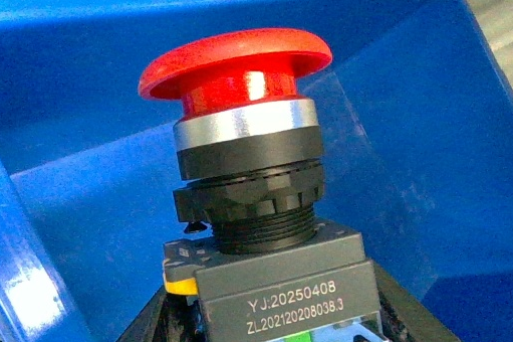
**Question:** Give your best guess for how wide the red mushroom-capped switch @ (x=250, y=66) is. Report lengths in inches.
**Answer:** The red mushroom-capped switch @ (x=250, y=66) has a width of 0.5 in.

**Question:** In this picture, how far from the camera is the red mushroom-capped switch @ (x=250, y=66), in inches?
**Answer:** The distance from the camera to the red mushroom-capped switch @ (x=250, y=66) is 3.0 in.

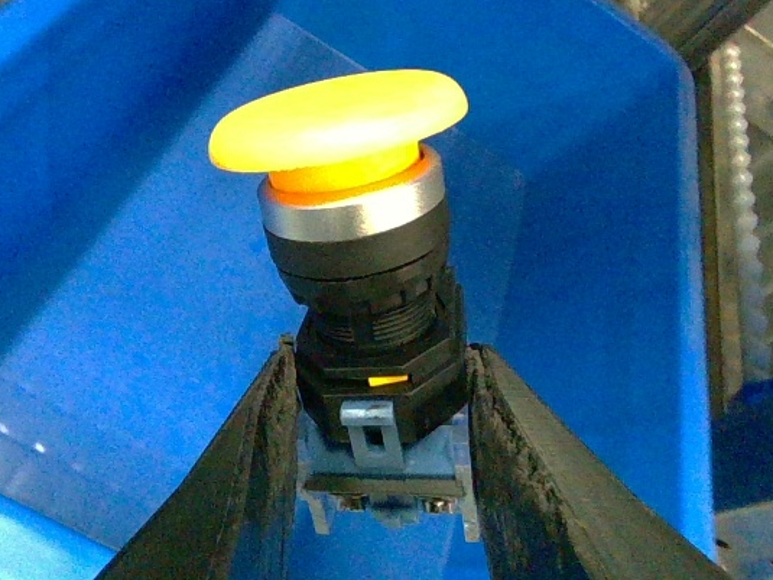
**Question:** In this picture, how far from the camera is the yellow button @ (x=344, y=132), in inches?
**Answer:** The distance from the camera to the yellow button @ (x=344, y=132) is 3.0 in.

